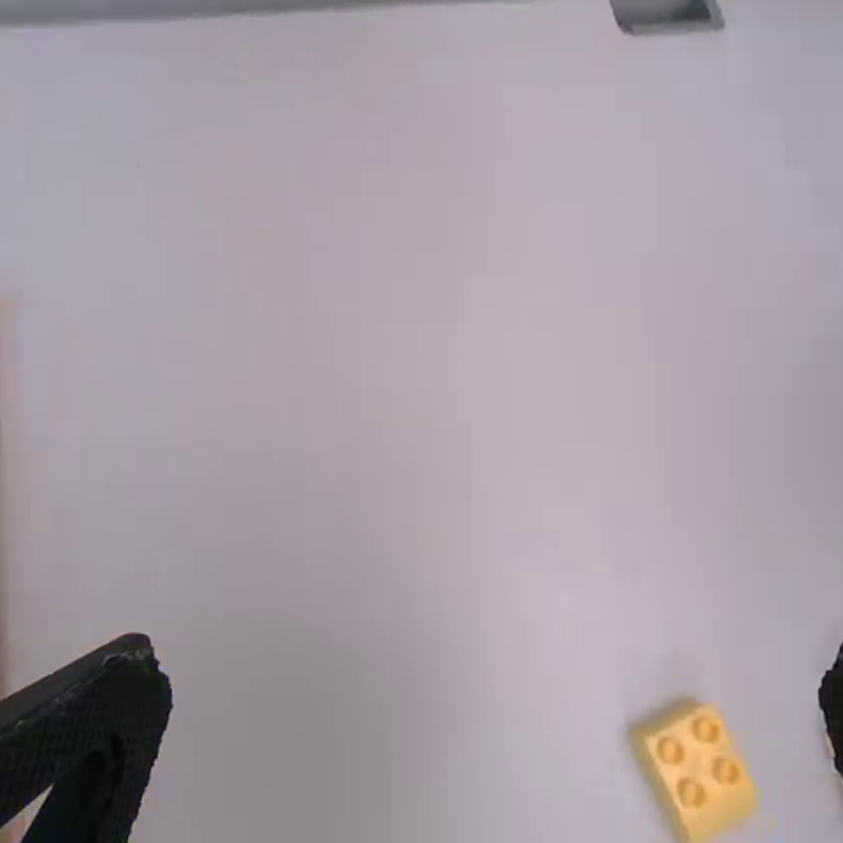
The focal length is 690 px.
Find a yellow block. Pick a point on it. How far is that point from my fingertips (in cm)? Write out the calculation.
Where the fingertips would meet: pixel (492, 676), depth ≈ 9.5 cm
Yellow block: pixel (694, 770), depth ≈ 25.8 cm
Forward = object depth - fingertip depth = 25.8 - 9.5 = 16.3 cm
Right of the fingertips ≈ 7.7 cm
Down from the fingertips ≈ 9.5 cm
Total distance = sqrt(forward^2 + right^2 + down^2) = sqrt(16.3^2 + 7.7^2 + 9.5^2) = 20.4 cm
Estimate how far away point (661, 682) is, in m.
0.284
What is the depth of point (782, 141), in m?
0.380
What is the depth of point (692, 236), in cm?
35.2
